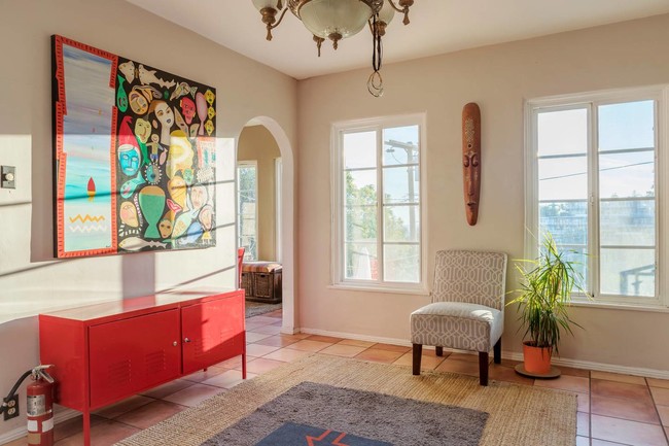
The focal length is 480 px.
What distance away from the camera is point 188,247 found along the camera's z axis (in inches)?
146

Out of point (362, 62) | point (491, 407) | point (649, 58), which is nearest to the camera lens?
point (491, 407)

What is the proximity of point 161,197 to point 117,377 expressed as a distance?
132 cm

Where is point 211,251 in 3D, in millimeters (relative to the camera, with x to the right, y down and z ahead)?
(-1024, 240, 3973)

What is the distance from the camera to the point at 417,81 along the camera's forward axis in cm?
450

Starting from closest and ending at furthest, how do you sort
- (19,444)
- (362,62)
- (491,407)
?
(19,444) → (491,407) → (362,62)

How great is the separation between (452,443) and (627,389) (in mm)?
1655

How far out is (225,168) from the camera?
13.5ft

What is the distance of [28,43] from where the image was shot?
270 cm

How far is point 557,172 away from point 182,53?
3189 millimetres

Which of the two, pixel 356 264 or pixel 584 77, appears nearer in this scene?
pixel 584 77

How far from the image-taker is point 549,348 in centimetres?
359

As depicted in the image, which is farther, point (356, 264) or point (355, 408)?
point (356, 264)

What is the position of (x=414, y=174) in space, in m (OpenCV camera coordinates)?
(0.77, -0.46, 4.58)

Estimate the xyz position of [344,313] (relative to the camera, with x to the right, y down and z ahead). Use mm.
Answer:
(101, 933, 4914)

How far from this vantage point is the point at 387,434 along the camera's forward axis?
266cm

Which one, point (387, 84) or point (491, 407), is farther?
point (387, 84)

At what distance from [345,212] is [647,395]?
294 centimetres

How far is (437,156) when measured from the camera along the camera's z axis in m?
4.41

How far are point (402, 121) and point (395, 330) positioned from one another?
6.65 ft

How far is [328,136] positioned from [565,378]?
10.1 ft

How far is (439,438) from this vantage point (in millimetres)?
2607

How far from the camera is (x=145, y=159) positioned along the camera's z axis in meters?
3.36
